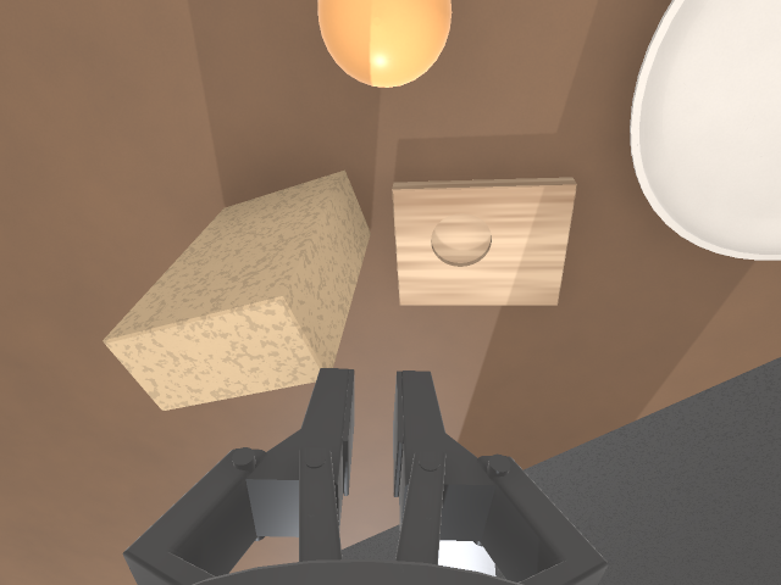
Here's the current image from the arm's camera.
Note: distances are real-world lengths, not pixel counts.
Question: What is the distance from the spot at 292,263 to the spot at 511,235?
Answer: 4 inches

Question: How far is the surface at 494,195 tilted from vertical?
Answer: 90°

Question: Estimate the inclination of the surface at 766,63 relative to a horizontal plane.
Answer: 0°

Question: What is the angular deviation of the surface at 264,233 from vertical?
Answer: 0°

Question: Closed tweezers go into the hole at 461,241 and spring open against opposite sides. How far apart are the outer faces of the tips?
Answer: 1 inch

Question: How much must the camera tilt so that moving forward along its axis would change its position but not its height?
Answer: 55°

